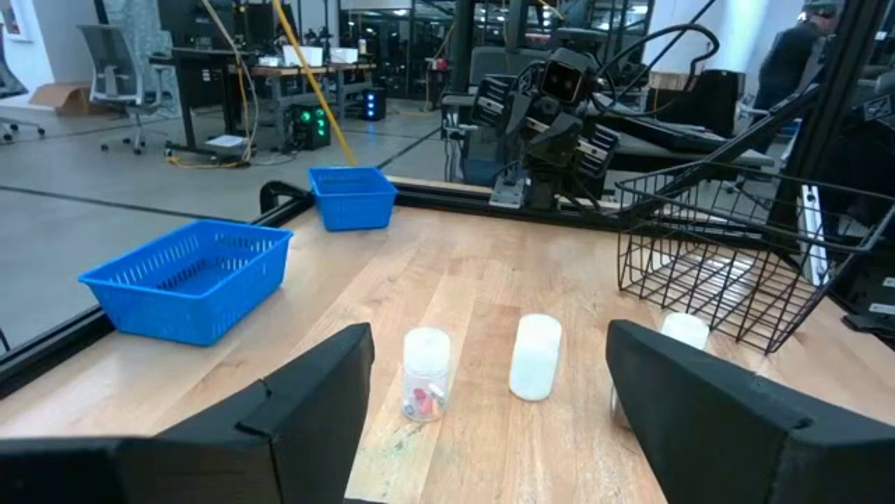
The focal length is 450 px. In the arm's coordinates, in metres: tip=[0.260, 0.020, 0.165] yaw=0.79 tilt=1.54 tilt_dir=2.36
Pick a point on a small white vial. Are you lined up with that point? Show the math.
Small white vial: at (539, 335)
Going straight down, the gripper lands: below the image
Gap right in the image ≈ 0.060 m
Gap up in the image ≈ 0.189 m
Image right, in the arm's axes = (cos(yaw), sin(yaw)) = (cos(0.79), sin(0.79)) = (0.704, 0.710)
Image up, in the arm's axes = (-sin(yaw), cos(yaw)) = (-0.710, 0.704)
Move = gap right × image right + gap up × image up = 0.060 × (0.704, 0.710) + 0.189 × (-0.710, 0.704) = (-0.092, 0.176) m
Goal = tip + move = (0.260, 0.020) + (-0.092, 0.176) = (0.168, 0.196) m
Length of the move = √((-0.092)² + 0.176²) = 0.199 m
Lined up (within 0.02 m)? 0.199 ≥ 0.02, so no
